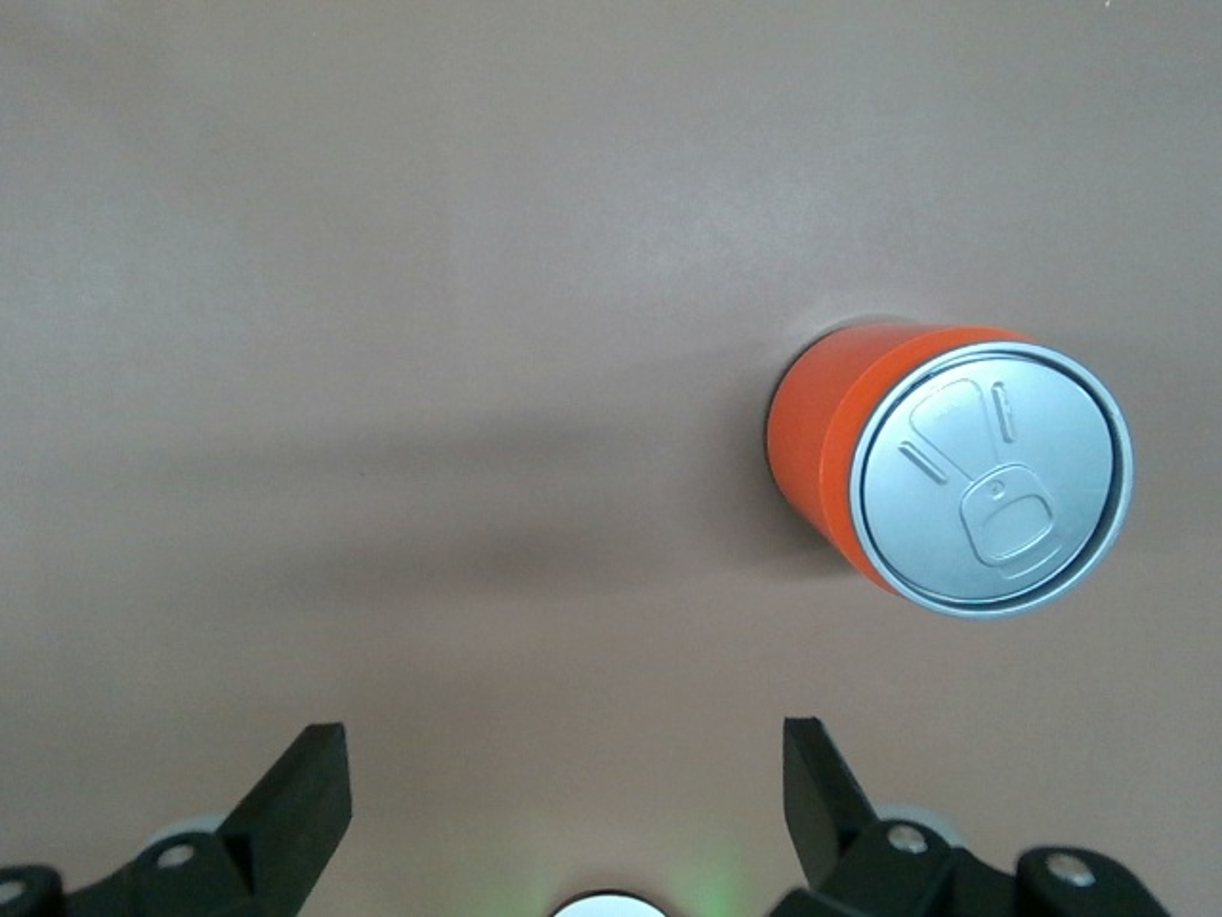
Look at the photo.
The real width of the grey lid is roughly 0.166 m.
